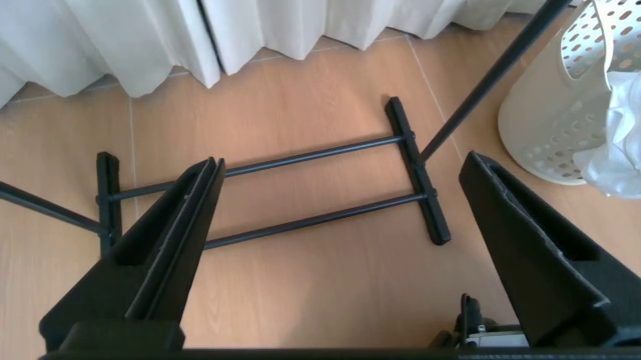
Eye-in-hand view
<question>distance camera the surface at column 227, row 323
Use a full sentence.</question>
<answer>The distance between the lens and the surface at column 227, row 323 is 27.4 inches.</answer>
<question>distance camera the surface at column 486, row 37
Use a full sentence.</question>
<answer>The distance between the lens and the surface at column 486, row 37 is 40.3 inches.</answer>
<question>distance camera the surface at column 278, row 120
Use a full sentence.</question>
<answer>The distance between the lens and the surface at column 278, row 120 is 34.4 inches.</answer>
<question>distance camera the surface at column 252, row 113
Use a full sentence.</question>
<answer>The distance between the lens and the surface at column 252, row 113 is 34.5 inches.</answer>
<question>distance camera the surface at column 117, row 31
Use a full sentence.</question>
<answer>The distance between the lens and the surface at column 117, row 31 is 26.8 inches.</answer>
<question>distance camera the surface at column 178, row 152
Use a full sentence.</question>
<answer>The distance between the lens and the surface at column 178, row 152 is 32.5 inches.</answer>
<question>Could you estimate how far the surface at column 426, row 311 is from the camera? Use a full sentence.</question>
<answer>From the lens, the surface at column 426, row 311 is about 28.6 inches away.</answer>
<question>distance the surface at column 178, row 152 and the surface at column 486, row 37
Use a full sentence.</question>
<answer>The 3D distance between the surface at column 178, row 152 and the surface at column 486, row 37 comes to 38.4 inches.</answer>
